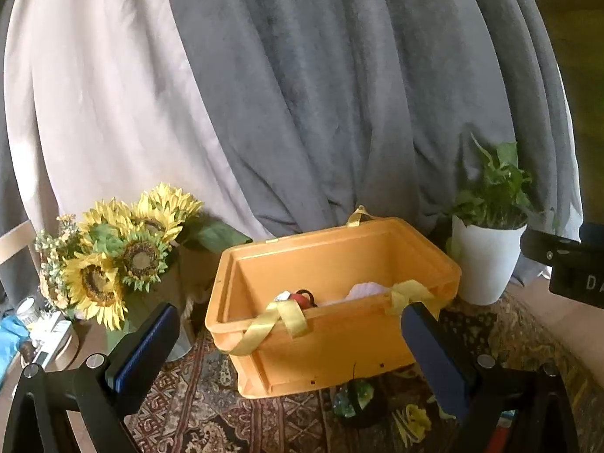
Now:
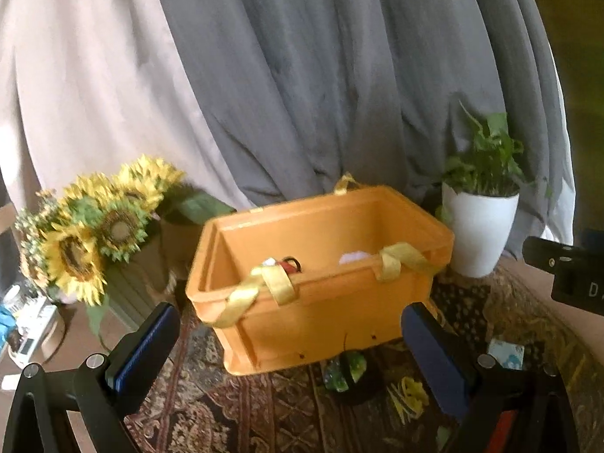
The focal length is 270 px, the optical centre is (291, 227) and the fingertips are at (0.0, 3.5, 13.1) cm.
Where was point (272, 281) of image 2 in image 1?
[287, 316]
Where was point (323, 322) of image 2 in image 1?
[333, 352]
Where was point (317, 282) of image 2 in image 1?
[329, 316]
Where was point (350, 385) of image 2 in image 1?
[357, 411]
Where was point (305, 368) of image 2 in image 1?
[316, 394]
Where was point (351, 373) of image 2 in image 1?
[359, 400]
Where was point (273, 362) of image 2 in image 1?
[285, 388]
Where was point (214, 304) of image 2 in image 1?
[231, 335]
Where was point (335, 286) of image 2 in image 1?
[346, 320]
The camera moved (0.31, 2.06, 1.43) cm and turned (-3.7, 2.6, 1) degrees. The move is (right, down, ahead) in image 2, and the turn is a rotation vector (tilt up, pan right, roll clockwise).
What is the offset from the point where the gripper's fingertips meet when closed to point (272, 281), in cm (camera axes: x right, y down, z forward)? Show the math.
Same point in image 1: (287, 316)
Lens distortion: too large to triangulate
Depth ≈ 24.0 cm
Right of the camera = (x - centre x) × depth / focal length = (272 - 291) × 24.0 / 270 = -1.7 cm
Down from the camera = (y - centre y) × depth / focal length = (281 - 227) × 24.0 / 270 = 4.8 cm
Offset = (right, down, depth) - fingertips = (-1.7, 4.8, 24.0) - (0.0, 3.5, 13.1) = (-1.7, 1.3, 10.9) cm
Is that point where the fingertips would close? no
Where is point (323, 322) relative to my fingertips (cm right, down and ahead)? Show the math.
Same point in image 1: (333, 352)
Lens distortion: small
Corrected for the turn = (333, 352) rotated by (3.7, -2.6, -1) degrees = (322, 330)
Shift in y = 330 - 322 = 8 px, too small to triangulate
Depth ≈ 29.3 cm
Right of the camera ≈ 3.6 cm
Down from the camera ≈ 10.8 cm
Offset = (right, down, depth) - fingertips = (3.6, 10.8, 29.3) - (0.0, 3.5, 13.1) = (3.6, 7.3, 16.2) cm
Is that point where the fingertips would close? no
